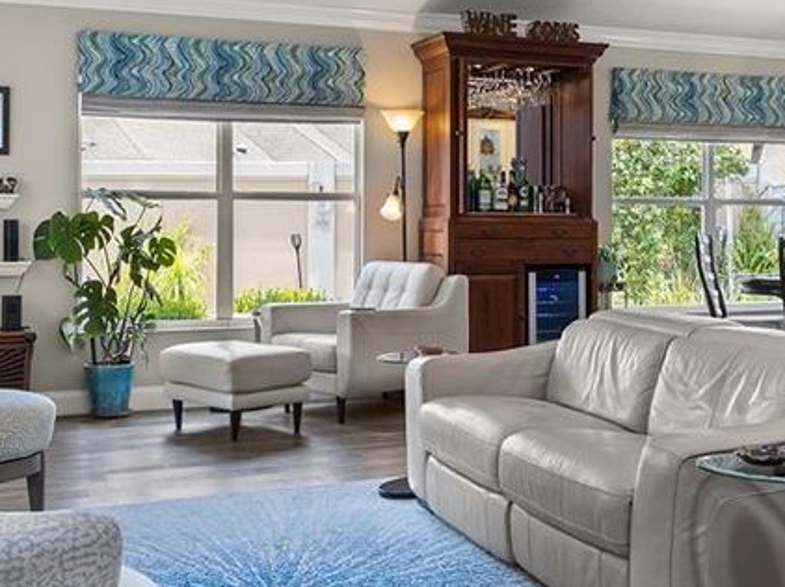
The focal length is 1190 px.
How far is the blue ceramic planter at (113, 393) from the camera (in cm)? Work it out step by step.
Endpoints: (109, 362), (109, 418)
Real size ≈ 31.7 cm
Size in the image = 418 − 362 = 56 px
Depth = focal length × real size ÷ size in the image = 1190 × 31.7 ÷ 56 = 673.6 cm
